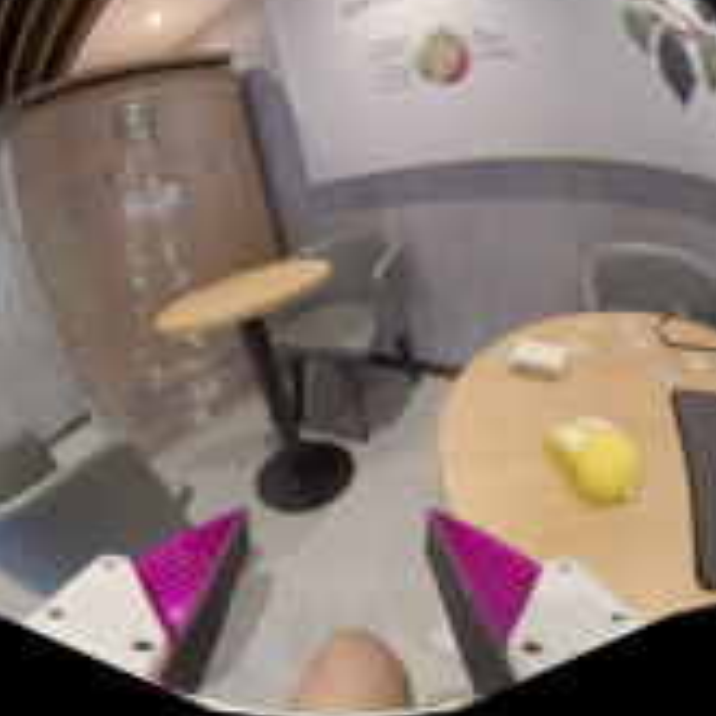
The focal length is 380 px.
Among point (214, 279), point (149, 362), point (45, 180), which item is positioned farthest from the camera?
point (214, 279)

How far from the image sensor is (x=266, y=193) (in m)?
1.96

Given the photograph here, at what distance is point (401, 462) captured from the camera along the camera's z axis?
1.46 metres

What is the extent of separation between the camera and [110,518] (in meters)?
0.59

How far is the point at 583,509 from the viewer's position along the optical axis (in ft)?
0.75

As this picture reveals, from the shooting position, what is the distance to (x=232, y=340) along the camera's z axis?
1928 mm

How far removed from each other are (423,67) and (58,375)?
9.449 feet

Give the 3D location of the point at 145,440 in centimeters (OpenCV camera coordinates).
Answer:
(-105.9, 40.2, 165.5)

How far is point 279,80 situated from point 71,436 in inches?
108.60

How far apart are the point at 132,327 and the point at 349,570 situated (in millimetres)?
1358

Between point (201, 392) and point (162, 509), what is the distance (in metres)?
1.21

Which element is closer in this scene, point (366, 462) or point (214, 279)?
point (366, 462)

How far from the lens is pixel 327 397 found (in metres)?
1.97

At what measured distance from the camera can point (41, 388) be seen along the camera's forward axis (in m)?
1.99

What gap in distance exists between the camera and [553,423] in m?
0.33

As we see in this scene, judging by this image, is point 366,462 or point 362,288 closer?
point 366,462

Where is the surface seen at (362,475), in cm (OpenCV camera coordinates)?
(2.0, 45.6, 144.0)

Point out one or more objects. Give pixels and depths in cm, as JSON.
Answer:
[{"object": "small round wooden side table", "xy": [253, 297], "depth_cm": 95.5}, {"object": "yellow mouse", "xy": [601, 457], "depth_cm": 23.3}]
